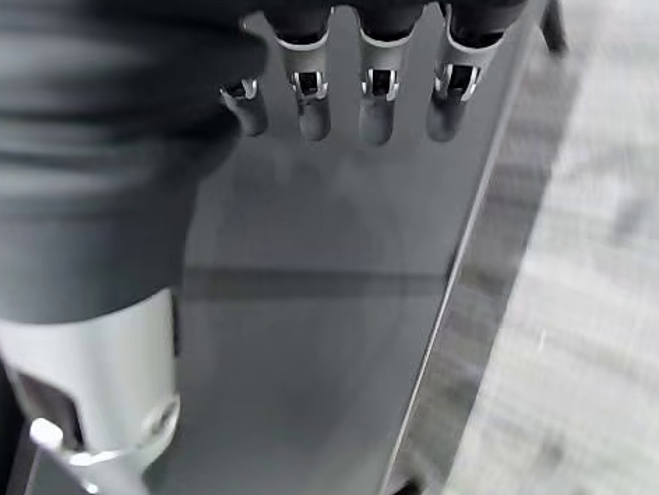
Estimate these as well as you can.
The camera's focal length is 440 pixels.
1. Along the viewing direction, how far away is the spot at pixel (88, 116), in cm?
5.8 centimeters
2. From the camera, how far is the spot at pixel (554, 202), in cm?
56.7 centimeters
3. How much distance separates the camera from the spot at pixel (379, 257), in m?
0.327 meters
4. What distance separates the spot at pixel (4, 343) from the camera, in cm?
6.8 centimeters
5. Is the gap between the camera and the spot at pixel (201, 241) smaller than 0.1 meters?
No
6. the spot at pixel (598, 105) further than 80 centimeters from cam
No
